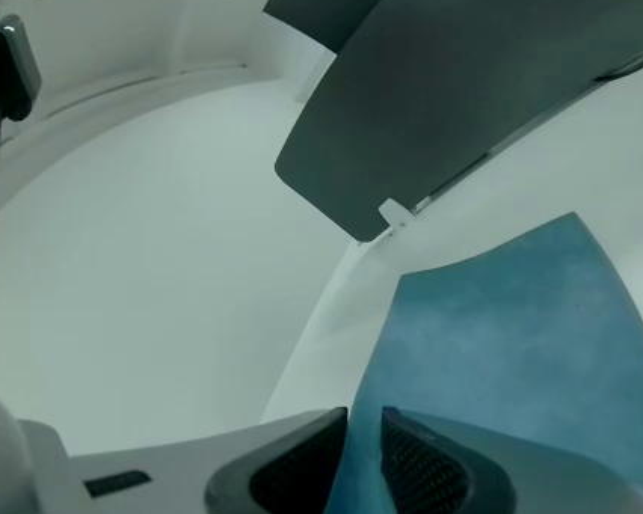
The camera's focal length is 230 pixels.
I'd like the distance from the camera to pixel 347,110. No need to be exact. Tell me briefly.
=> Somewhere near 31 centimeters.
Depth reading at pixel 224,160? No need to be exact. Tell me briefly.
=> Roughly 153 centimeters from the viewpoint.
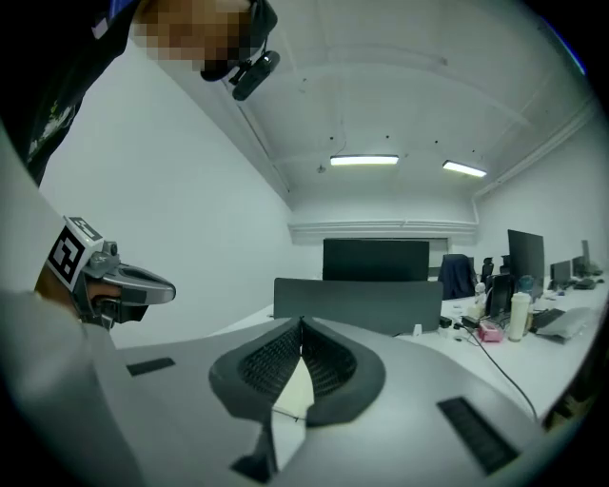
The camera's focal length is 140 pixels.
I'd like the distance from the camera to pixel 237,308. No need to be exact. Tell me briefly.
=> Somewhere near 150 centimeters.
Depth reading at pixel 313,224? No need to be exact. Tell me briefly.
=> Roughly 334 centimeters from the viewpoint.
